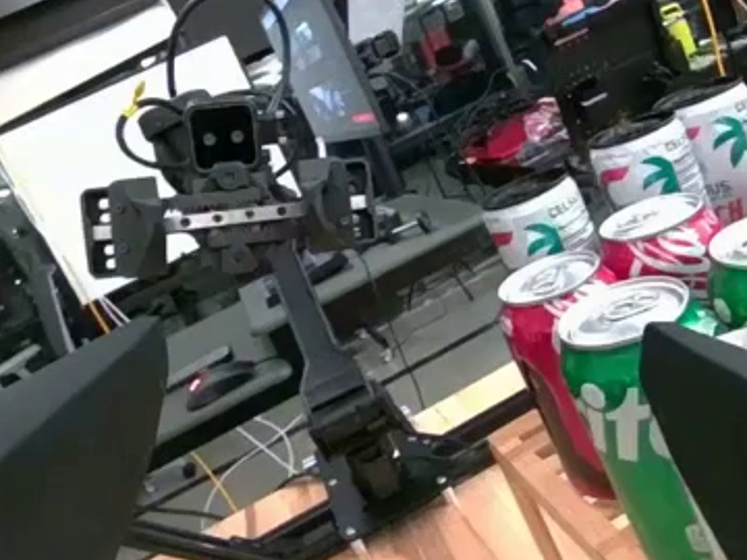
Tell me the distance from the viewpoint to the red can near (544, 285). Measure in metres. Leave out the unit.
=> 0.340
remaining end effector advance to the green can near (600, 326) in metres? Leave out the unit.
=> 0.149
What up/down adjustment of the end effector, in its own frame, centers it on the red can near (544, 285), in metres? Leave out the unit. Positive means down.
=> 0.090
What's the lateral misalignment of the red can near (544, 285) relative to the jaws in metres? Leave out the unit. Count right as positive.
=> 0.084
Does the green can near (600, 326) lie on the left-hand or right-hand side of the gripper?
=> right
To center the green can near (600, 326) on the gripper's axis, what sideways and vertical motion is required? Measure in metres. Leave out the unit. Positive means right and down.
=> [0.089, 0.079]
